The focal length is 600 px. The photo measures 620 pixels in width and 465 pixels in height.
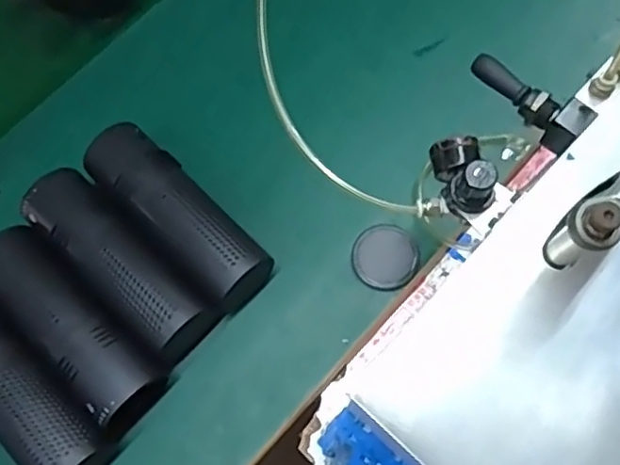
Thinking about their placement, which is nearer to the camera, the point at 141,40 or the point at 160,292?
the point at 160,292

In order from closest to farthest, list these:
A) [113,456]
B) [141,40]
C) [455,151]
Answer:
[455,151]
[113,456]
[141,40]

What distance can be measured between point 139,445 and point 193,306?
4.57 inches

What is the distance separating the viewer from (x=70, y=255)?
0.439m

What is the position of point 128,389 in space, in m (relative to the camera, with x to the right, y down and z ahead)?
(-0.122, 0.106, 0.408)

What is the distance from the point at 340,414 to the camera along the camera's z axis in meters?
0.453

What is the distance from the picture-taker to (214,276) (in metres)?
0.422

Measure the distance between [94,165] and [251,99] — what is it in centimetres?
15.7

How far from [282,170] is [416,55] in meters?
0.157

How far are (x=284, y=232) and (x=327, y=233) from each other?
0.035 m

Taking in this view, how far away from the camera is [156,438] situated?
0.444 meters

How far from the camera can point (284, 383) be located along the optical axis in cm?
45.0

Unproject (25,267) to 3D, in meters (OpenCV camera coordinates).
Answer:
(-0.205, 0.026, 0.437)

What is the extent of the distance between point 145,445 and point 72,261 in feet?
0.477

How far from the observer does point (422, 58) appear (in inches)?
20.93

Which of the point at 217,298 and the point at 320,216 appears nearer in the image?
the point at 217,298

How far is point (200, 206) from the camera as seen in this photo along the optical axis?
442mm

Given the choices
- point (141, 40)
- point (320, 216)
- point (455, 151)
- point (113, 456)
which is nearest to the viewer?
point (455, 151)

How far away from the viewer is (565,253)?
1.041 feet

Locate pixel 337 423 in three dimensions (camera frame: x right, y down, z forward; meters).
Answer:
(0.021, 0.142, 0.451)

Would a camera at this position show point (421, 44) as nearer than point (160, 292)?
No

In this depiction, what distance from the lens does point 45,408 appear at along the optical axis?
0.402 meters

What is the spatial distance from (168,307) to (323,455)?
0.158 m
